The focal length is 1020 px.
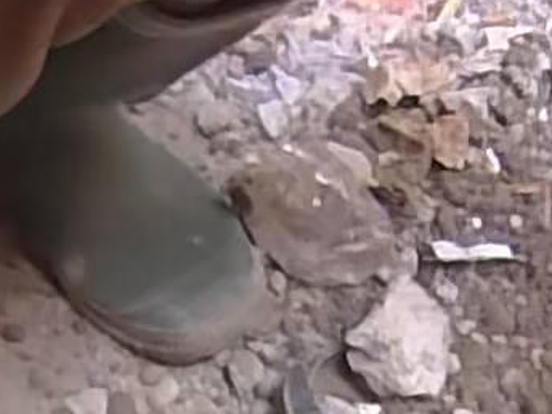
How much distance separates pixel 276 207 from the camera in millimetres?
605

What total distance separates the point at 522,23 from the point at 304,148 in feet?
0.747

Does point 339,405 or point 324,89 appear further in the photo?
point 324,89

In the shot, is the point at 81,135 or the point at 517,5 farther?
the point at 517,5

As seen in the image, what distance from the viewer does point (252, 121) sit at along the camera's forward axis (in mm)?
691

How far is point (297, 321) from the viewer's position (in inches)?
23.22

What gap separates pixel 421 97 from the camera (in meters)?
0.679

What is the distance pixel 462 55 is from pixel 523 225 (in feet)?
0.485

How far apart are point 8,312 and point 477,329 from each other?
269 millimetres

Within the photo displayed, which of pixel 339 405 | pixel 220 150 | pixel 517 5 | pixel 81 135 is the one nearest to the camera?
pixel 339 405

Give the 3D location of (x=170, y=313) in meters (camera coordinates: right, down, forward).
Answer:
(-0.056, 0.057, 0.550)

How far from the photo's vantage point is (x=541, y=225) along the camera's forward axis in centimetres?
61.0

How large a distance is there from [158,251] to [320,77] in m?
0.210

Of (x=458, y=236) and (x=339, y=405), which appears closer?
(x=339, y=405)

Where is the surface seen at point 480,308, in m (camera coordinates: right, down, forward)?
(0.119, 0.059, 0.588)

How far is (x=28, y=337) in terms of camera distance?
0.588 m

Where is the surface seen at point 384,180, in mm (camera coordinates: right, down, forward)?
(68, -17, 633)

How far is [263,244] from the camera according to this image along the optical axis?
1.994ft

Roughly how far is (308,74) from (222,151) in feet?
0.295

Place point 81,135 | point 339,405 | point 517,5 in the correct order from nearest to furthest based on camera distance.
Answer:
point 339,405 → point 81,135 → point 517,5

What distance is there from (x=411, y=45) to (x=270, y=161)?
0.137 meters

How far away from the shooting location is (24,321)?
593mm

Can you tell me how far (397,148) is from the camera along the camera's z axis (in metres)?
0.644
